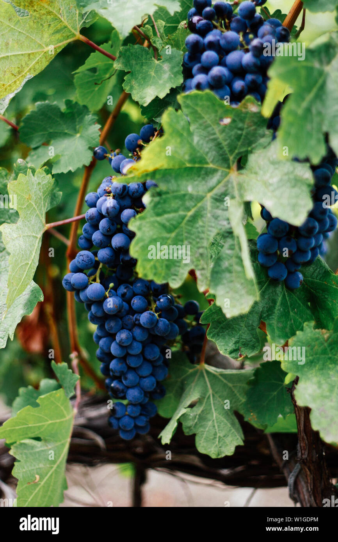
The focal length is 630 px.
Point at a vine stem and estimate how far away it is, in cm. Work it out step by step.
Location: (72, 247)
Endpoints: (83, 368), (122, 93)
Span in the image = √((122 - 83)² + (368 - 93)²) = 278 px
Actual span ≈ 22.9 cm
Depth = focal length · actual span / span in the image = 630 · 22.9 / 278 = 51.9 cm
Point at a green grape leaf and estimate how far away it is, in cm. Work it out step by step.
Location: (211, 197)
Endpoints: (198, 287), (226, 105)
Span in the image = √((226 - 198)² + (287 - 105)²) = 184 px
Actual span ≈ 10.4 cm
Depth = focal length · actual span / span in the image = 630 · 10.4 / 184 = 35.6 cm
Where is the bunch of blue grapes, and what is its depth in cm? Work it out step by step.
Location: (127, 300)
Endpoints: (104, 148), (147, 430)
Span in the image = √((147 - 104)² + (430 - 148)²) = 285 px
Actual span ≈ 20.3 cm
Depth = focal length · actual span / span in the image = 630 · 20.3 / 285 = 44.9 cm
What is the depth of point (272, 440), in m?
0.52
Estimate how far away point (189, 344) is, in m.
0.52
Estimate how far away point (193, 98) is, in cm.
35.4
